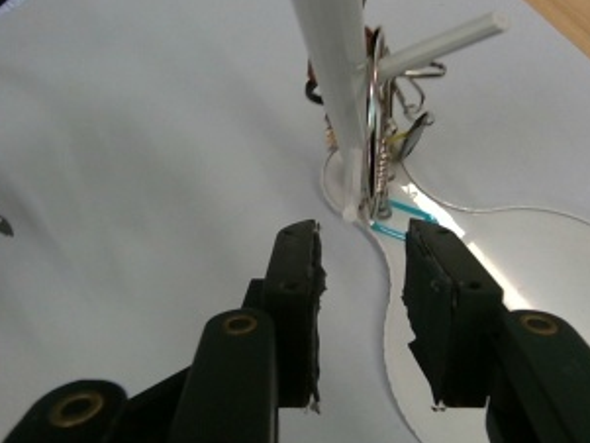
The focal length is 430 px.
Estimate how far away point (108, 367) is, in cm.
30.3
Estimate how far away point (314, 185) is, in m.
0.301
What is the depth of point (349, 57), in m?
0.137
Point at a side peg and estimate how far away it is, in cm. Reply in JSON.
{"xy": [442, 46], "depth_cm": 13.8}
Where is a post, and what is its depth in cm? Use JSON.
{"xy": [338, 87], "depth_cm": 15.3}
